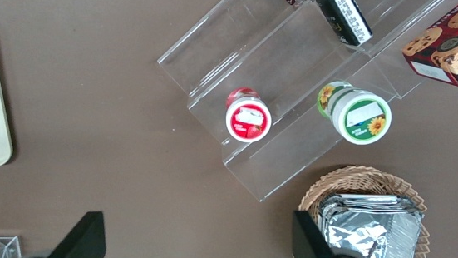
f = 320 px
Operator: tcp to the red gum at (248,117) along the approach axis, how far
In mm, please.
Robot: 238 millimetres
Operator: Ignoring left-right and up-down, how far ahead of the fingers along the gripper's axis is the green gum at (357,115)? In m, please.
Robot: 0.172 metres
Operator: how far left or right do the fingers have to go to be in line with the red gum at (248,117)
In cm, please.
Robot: 4.4 centimetres to the right
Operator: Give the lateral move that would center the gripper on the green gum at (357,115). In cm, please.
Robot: 14.8 centimetres to the right
